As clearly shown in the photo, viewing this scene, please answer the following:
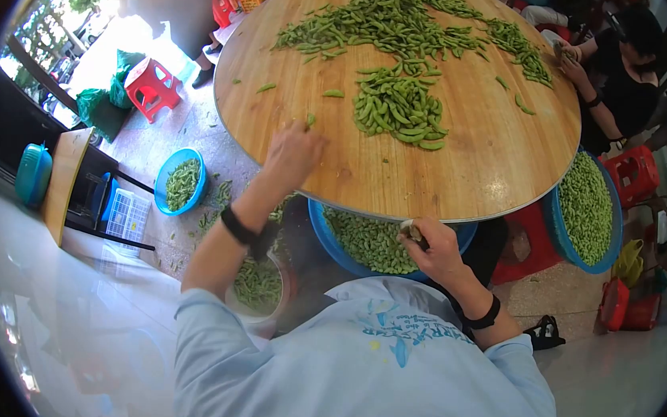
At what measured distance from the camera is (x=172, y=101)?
157.7cm

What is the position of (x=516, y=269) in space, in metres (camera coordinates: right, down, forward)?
(0.803, 0.282, 0.840)

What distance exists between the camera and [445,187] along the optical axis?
1.315ft

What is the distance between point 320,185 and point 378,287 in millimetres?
213

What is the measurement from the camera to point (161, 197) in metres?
1.229

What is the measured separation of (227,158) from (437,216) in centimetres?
133.0

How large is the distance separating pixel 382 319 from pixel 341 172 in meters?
0.258

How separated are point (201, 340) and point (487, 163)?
533 mm

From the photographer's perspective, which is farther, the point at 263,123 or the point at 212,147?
the point at 212,147

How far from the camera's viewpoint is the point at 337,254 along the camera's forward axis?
1.818 ft

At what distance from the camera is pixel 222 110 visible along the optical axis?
519 millimetres

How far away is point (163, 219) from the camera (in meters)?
1.363

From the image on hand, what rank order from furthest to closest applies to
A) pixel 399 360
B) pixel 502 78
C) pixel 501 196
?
1. pixel 502 78
2. pixel 501 196
3. pixel 399 360

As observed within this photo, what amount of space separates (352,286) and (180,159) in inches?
59.20

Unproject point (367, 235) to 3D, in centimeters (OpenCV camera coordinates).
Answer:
(8.0, 6.5, 58.1)

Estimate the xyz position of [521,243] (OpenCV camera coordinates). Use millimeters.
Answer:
(982, 195, 1003)

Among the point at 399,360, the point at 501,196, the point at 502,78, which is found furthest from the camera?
the point at 502,78

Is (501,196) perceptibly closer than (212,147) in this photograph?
Yes

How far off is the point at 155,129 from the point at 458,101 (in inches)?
84.28

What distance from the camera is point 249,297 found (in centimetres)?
95.2

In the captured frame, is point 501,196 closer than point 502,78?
Yes

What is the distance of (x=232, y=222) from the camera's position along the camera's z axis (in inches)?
12.69

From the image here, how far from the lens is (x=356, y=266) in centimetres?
55.0
